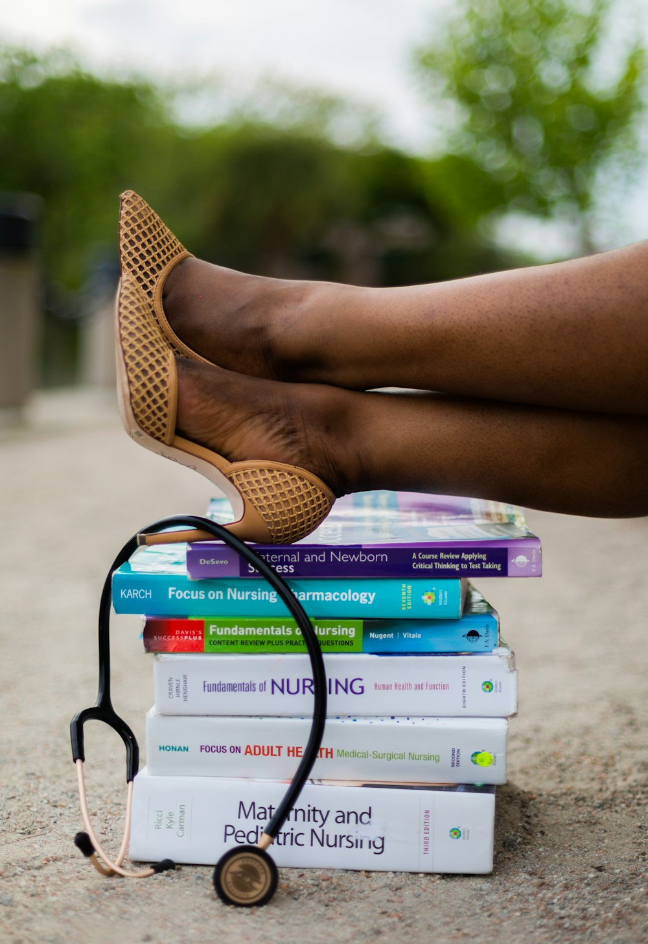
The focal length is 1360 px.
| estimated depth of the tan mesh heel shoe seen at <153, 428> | 103.9 centimeters. |
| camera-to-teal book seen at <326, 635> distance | 105.2 centimeters. |
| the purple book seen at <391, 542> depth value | 103.9 centimeters. |
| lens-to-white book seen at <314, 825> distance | 103.8 centimeters. |
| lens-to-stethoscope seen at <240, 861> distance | 98.3 centimeters. |
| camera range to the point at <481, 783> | 103.9 centimeters. |
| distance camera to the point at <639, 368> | 104.1 centimeters. |
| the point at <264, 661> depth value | 105.0 centimeters. |
